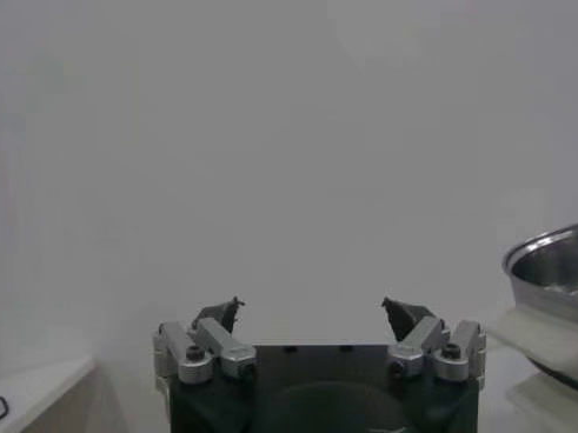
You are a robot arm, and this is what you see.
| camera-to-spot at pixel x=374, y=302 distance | 0.637m |
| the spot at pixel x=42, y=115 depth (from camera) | 0.608m |
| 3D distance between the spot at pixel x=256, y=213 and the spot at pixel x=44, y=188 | 0.345m |
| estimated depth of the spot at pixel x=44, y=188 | 0.623m |
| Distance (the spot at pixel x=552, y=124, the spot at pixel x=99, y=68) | 0.707m |
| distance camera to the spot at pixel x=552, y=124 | 0.593m |
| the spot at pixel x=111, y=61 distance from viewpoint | 0.596m |
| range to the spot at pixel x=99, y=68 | 0.597m |
